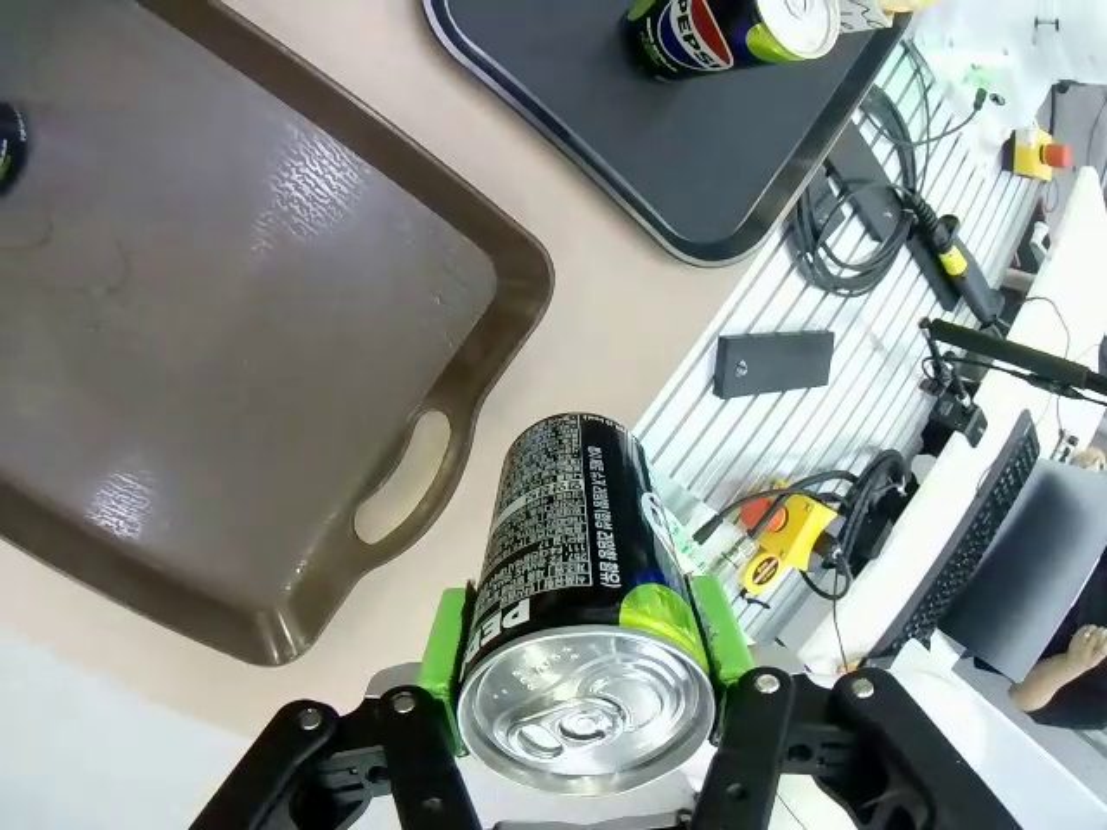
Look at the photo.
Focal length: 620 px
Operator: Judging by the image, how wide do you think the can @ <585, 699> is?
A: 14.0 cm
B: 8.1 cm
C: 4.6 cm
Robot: C: 4.6 cm
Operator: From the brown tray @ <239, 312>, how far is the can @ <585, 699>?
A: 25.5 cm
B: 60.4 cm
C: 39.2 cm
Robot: A: 25.5 cm
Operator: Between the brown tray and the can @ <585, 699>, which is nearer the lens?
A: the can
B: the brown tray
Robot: A: the can
